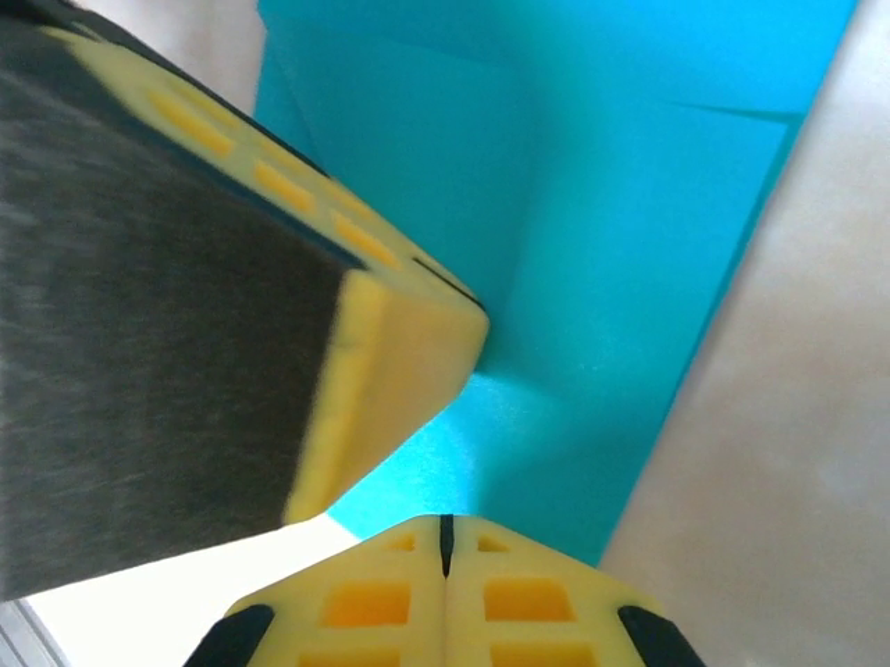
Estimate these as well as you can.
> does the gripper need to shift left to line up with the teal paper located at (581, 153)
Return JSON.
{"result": false}
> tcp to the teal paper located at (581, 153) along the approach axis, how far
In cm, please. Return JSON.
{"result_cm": 1.7}
